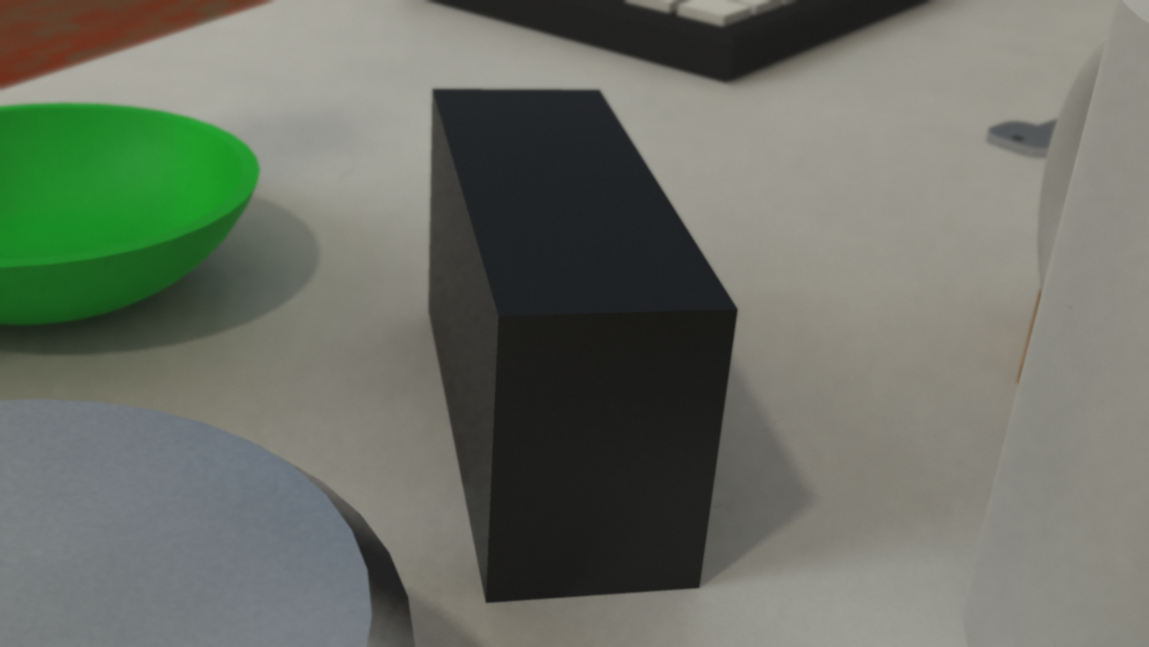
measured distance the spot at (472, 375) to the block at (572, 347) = 2.8 centimetres
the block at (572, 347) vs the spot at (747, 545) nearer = the block at (572, 347)
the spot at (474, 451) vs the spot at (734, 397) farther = the spot at (734, 397)
